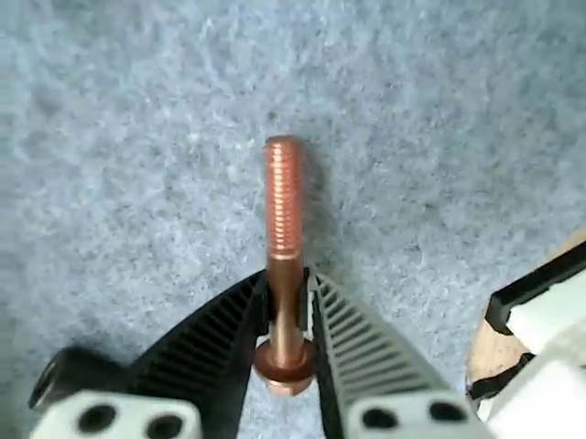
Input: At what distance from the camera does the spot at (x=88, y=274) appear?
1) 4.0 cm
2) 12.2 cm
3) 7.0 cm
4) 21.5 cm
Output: 2
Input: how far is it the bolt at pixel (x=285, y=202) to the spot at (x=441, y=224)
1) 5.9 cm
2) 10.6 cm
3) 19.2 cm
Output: 1
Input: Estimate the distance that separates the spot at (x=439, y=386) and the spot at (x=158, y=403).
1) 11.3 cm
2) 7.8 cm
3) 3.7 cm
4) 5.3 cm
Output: 4
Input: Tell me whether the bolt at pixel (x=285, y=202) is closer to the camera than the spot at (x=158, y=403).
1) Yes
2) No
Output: 2
